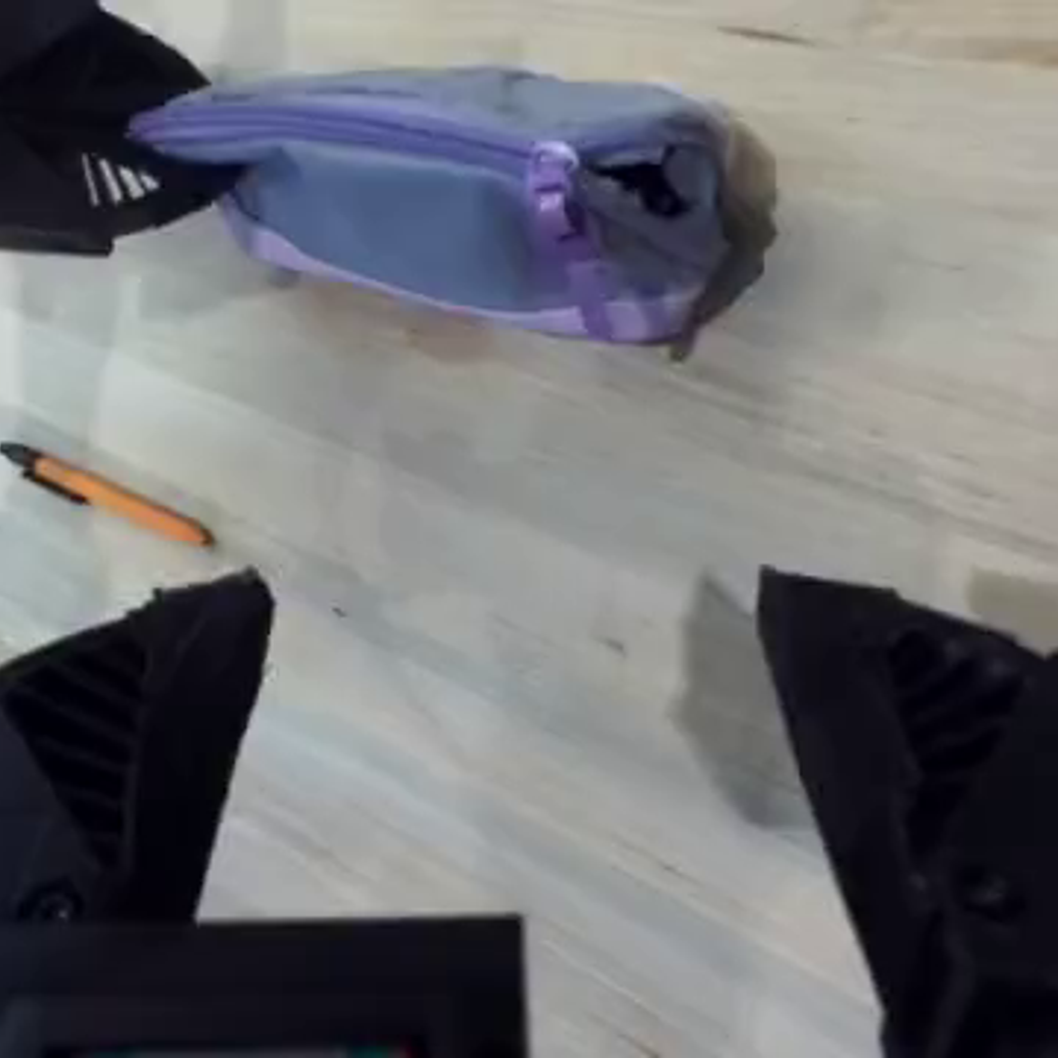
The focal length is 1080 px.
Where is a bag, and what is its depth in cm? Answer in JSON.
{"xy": [436, 180], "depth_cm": 31.1}
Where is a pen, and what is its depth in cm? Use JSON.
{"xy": [104, 498], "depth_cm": 49.5}
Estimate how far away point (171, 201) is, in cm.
38.5
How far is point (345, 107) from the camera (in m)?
0.316
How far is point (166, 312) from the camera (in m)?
0.491
